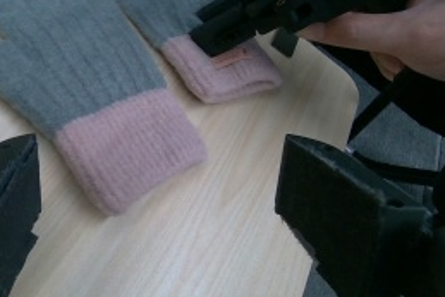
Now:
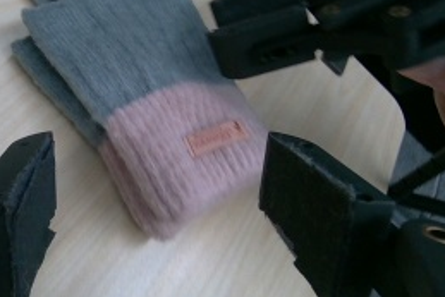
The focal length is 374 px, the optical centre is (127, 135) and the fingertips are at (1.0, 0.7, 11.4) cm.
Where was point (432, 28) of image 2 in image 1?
[299, 8]
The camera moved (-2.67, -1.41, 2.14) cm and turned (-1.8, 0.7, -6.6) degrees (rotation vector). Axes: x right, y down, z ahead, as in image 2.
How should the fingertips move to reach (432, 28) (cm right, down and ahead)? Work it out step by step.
Match in image 1: (299, 8)
Lens distortion: small
With the camera's turn undone = (299, 8) rotated by (1.8, -0.7, 6.6) degrees = (309, 16)
Disparity in x = 309 − 432 = -123 px
Pixels from centre = 309 − 127 = 182 px
Depth = (focal length × move right − pixels from centre × move ahead) ÷ disparity = (374 × (-2.67) − 182 × 2.14) ÷ (-123) = (-998.58 − 389.48) ÷ (-123) = -1388.06 ÷ (-123) = 11.3 cm
Right of the camera = (x − centre x) × depth ÷ focal length = (432 − 127) × 11.3 ÷ 374 = 9.2 cm
Down from the camera = (y − centre y) × depth ÷ focal length = (28 − 135) × 11.3 ÷ 374 = -3.2 cm
From the fingertips = (right, down, depth) − fingertips = (9.2, -3.2, 11.3) − (1.0, 0.7, 11.4) = (8.2, -3.9, -0.1) cm
Would closing now pinch that exact spot? no
